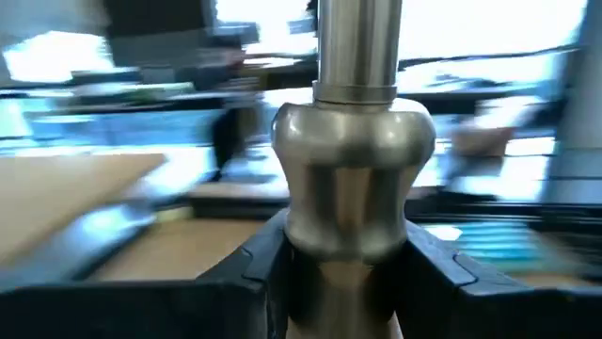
how far between the surface at (x=356, y=324) and the surface at (x=442, y=312)
Measure in mm. Roughly is fine. approx. 28 millimeters
how far between the surface at (x=344, y=118) and the surface at (x=293, y=235)
Measure in mm. Roughly is fine. approx. 34 millimeters
how far between the surface at (x=378, y=40) and the surface at (x=403, y=294)
Measure in mm. Roughly is fine. approx. 63 millimeters
Say the depth of the surface at (x=293, y=235). Measure in mm. Roughly is fine. approx. 81 millimeters
Estimate the camera's range to the surface at (x=344, y=118). Measure in mm. Roughly is fine. approx. 70 millimeters
